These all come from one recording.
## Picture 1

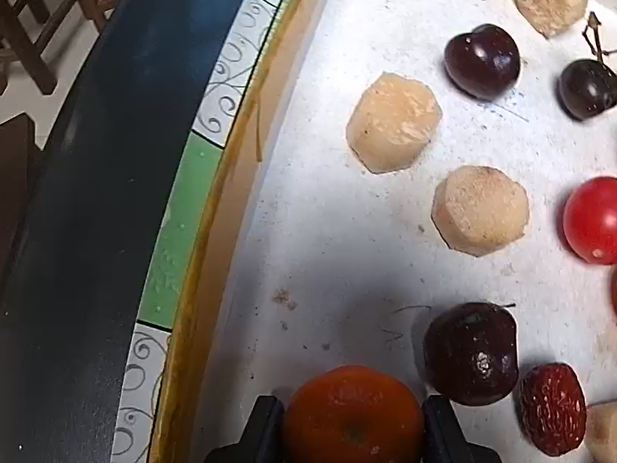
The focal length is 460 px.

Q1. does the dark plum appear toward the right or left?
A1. right

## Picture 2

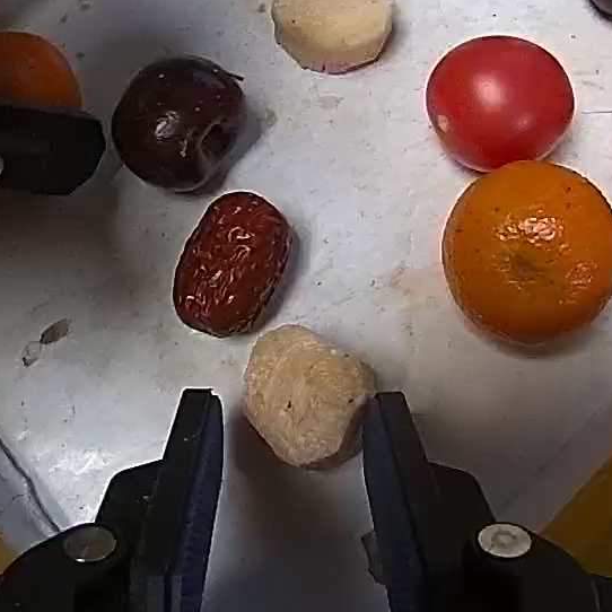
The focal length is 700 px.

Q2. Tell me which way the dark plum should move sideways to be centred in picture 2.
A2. right

